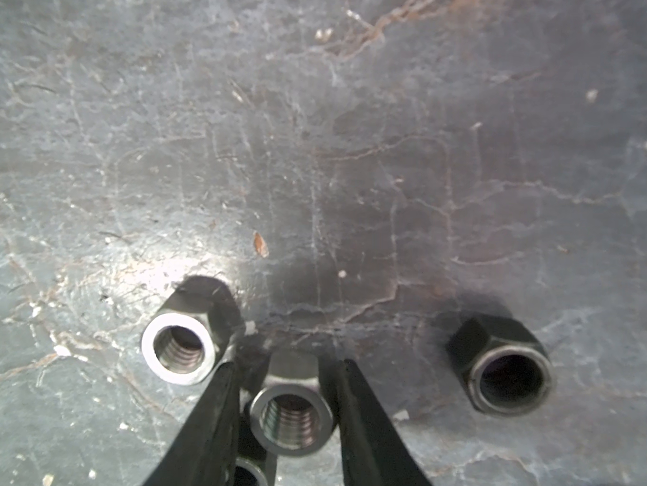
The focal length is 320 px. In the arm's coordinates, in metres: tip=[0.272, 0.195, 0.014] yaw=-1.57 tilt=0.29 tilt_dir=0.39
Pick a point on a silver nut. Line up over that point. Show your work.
Silver nut: at (291, 413)
Going straight down, the gripper lands at: (284, 385)
Offset right in the picture: about 0.002 m
Offset up in the picture: about -0.008 m
Picture right, in the arm's axes = (cos(yaw), sin(yaw)) = (cos(-1.57), sin(-1.57)) = (0.001, -1.000)
Picture up, in the arm's axes = (-sin(yaw), cos(yaw)) = (1.000, 0.001)
Move = offset right * picture right + offset up * picture up = 0.002 * (0.001, -1.000) + (-0.008) * (1.000, 0.001) = (-0.008, -0.002) m
New position = tip + move = (0.272, 0.195) + (-0.008, -0.002) = (0.264, 0.193) m
Length of the move = sqrt((-0.008)^2 + (-0.002)^2) = 0.008 m
Already lined up (within 0.02 m)? 0.008 < 0.02, so yes
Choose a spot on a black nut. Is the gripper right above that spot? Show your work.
Black nut: at (500, 362)
Going straight down, the gripper lands at: (284, 385)
Offset right in the picture: about 0.058 m
Offset up in the picture: about 0.011 m
Picture right, in the arm's axes = (cos(yaw), sin(yaw)) = (cos(-1.57), sin(-1.57)) = (0.001, -1.000)
Picture up, in the arm's axes = (-sin(yaw), cos(yaw)) = (1.000, 0.001)
Move = offset right * picture right + offset up * picture up = 0.058 * (0.001, -1.000) + 0.011 * (1.000, 0.001) = (0.011, -0.058) m
New position = tip + move = (0.272, 0.195) + (0.011, -0.058) = (0.283, 0.137) m
Length of the move = sqrt(0.011^2 + (-0.058)^2) = 0.059 m
Lined up (within 0.02 m)? 0.059 >= 0.02, so no
